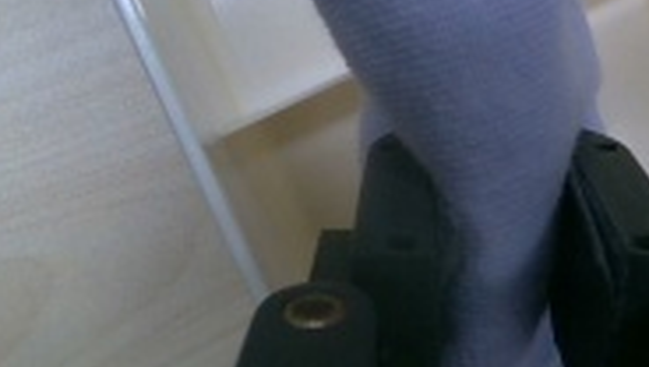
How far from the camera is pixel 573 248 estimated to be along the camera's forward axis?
86 mm

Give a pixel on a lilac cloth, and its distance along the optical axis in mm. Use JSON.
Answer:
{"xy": [481, 89], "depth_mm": 80}

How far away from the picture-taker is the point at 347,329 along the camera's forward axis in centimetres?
6.8

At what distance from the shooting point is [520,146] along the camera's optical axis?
8.4 centimetres

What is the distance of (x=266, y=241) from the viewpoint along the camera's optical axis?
0.464 ft

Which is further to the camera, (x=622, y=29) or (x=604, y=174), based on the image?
(x=622, y=29)

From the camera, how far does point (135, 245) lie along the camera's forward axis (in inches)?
7.64

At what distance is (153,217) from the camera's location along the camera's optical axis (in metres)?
0.193

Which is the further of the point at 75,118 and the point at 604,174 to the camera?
the point at 75,118

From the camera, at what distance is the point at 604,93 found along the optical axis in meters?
0.196

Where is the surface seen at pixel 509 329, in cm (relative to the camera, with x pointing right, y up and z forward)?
(2.3, -1.8, 9.4)

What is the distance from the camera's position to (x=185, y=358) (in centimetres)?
19.8

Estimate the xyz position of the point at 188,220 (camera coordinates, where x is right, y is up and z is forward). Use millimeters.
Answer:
(-33, -9, 194)

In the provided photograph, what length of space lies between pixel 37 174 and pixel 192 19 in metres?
0.052

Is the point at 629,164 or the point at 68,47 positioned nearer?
the point at 629,164

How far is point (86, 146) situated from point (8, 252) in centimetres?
3.1

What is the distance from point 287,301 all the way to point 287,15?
0.127 m
